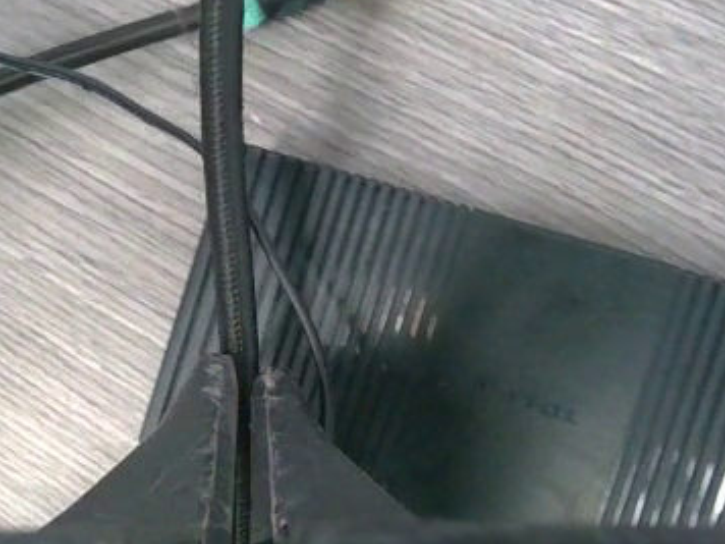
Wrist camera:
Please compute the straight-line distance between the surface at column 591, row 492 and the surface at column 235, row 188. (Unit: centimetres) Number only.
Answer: 8.7
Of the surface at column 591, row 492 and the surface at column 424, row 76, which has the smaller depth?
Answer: surface at column 591, row 492
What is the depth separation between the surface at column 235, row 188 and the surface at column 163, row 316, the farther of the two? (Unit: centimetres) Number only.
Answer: 7.2
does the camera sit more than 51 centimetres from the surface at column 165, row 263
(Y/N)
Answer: N
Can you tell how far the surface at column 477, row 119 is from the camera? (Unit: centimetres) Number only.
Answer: 19.7
